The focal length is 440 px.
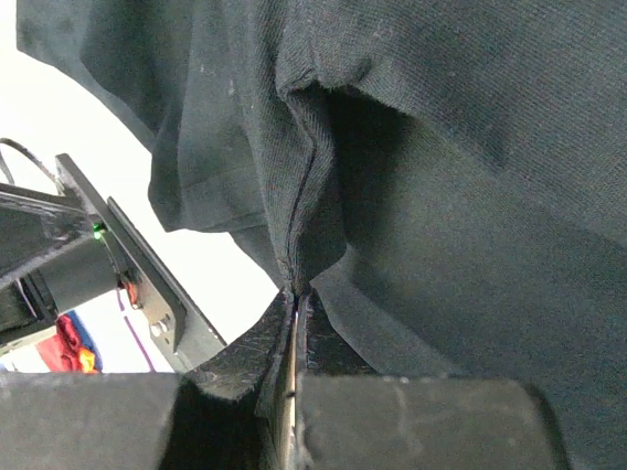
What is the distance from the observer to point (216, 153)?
17.3cm

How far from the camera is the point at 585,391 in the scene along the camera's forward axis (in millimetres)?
109

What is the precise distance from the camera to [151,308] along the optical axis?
1.156 feet

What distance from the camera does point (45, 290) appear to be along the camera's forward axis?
0.316 metres

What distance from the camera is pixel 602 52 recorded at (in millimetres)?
75

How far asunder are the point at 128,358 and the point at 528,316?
528mm

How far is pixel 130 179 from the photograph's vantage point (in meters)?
0.297

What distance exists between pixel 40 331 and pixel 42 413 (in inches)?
13.13

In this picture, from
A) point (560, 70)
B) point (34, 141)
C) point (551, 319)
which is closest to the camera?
point (560, 70)

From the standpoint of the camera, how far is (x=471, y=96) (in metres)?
0.087

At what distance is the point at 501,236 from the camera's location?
0.108 meters

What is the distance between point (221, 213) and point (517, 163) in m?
0.129

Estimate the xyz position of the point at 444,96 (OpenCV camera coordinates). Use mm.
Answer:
(26, -28, 87)

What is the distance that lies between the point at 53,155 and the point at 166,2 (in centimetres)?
32.5

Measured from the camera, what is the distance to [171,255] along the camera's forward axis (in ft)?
0.977

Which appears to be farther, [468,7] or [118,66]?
[118,66]

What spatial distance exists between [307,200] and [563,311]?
0.071 meters

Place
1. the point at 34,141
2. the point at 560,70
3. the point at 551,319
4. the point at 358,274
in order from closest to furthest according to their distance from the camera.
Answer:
1. the point at 560,70
2. the point at 551,319
3. the point at 358,274
4. the point at 34,141

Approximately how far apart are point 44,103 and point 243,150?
0.309 meters

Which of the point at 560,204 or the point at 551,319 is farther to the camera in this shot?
the point at 551,319

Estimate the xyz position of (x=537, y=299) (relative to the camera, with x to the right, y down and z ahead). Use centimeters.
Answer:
(5.6, 1.6, 10.8)

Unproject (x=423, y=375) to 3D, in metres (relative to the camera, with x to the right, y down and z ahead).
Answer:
(0.038, 0.049, 0.150)
